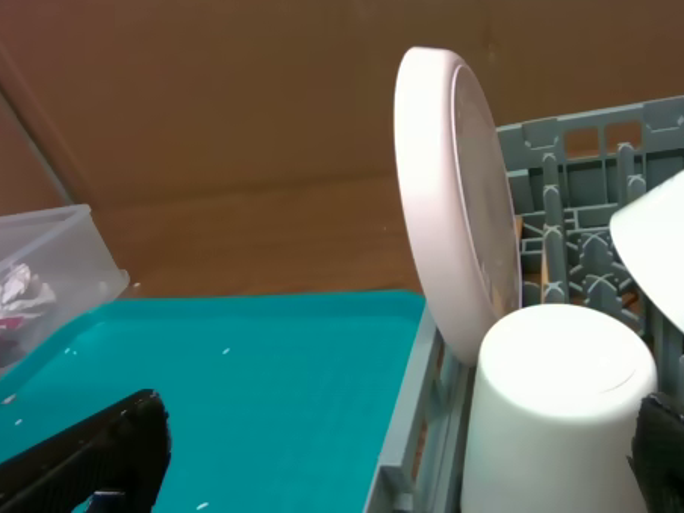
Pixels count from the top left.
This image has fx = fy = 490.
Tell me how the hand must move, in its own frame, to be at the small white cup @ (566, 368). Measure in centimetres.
The TCP reaches the small white cup @ (566, 368) after a tool-frame translation of 5.1 centimeters to the right, 2.8 centimeters down and 5.0 centimeters forward.
